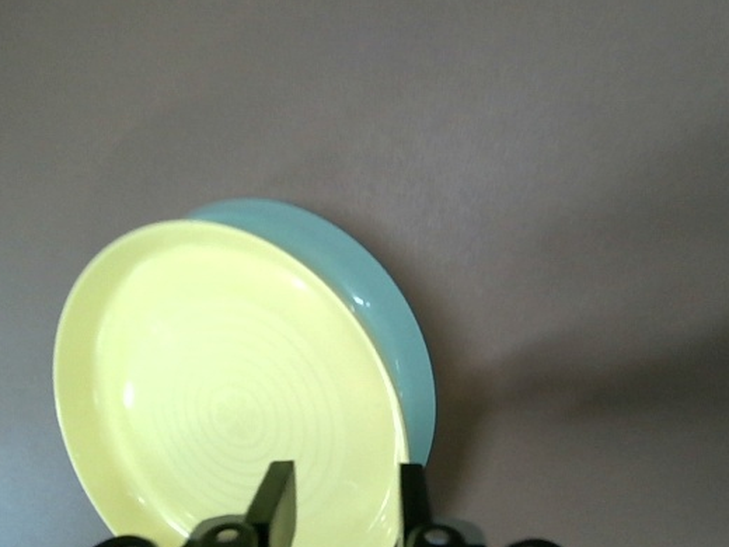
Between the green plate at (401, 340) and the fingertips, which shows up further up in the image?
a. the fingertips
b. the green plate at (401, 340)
b.

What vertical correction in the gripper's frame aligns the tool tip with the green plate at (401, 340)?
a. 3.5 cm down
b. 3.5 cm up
b.

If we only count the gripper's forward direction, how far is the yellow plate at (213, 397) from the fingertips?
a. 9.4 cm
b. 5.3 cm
a.

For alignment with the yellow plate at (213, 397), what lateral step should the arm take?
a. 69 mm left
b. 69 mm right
a.

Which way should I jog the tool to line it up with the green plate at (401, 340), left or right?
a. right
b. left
a.

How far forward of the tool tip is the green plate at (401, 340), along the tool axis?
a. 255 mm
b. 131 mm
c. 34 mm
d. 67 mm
d.

